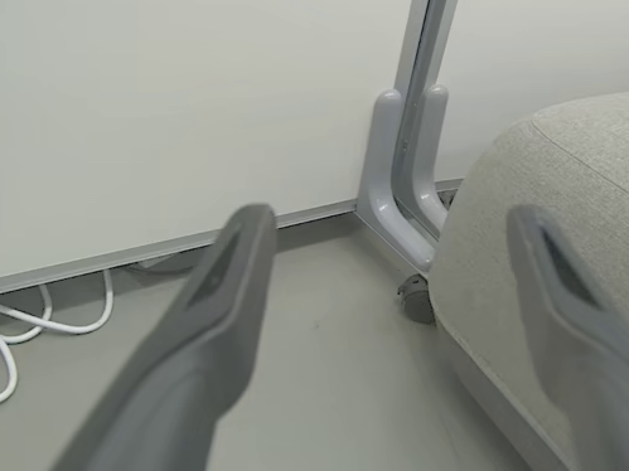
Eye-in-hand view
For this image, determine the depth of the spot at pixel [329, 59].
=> 69.3 centimeters
